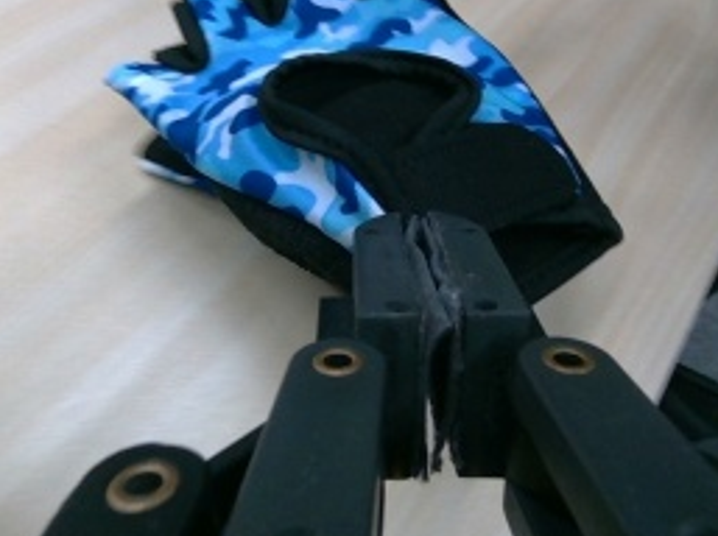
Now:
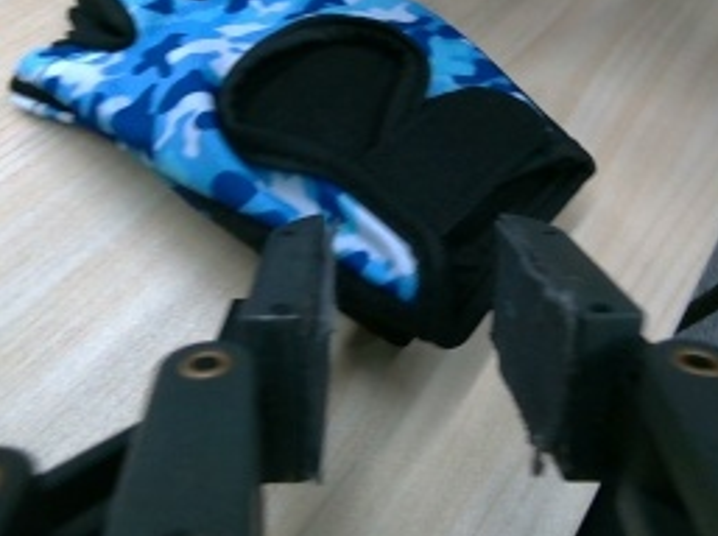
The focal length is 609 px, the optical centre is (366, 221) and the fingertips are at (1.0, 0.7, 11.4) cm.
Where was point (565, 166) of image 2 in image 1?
[588, 231]
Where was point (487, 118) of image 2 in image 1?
[522, 158]
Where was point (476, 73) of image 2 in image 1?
[524, 116]
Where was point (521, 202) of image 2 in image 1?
[537, 258]
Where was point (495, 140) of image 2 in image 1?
[523, 181]
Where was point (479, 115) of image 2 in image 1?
[515, 153]
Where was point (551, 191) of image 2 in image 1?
[571, 253]
